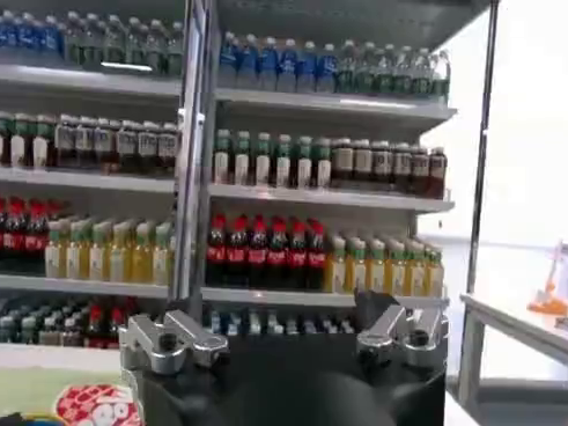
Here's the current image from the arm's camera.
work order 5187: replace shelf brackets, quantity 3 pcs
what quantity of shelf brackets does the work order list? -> 3 pcs
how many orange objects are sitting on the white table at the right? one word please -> one
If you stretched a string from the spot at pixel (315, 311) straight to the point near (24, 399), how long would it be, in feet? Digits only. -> 4.2
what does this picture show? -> a robot gripper's jaws in front of white shelves stocked with rows of bottled drinks.
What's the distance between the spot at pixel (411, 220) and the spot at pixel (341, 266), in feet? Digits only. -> 1.8
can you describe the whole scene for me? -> tall shelves hold rows of bottles, including clear ones, dark ones with red caps and yellow-orange ones. metal gripper parts stick up at the bottom of the view, with a pale green surface and something red and white at the lower left. on the right there's a bright area with a white table and an orange object on it.
